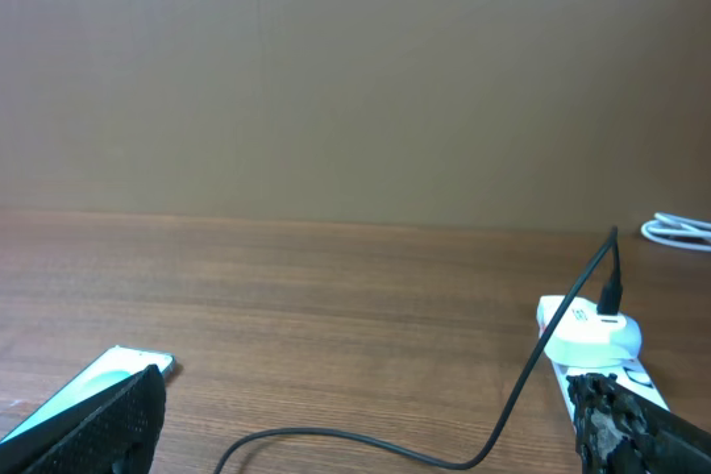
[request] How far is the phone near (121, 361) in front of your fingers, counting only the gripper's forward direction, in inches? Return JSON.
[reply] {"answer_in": 8.3}
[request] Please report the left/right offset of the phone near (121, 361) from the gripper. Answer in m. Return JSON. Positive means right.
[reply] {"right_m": -0.214}
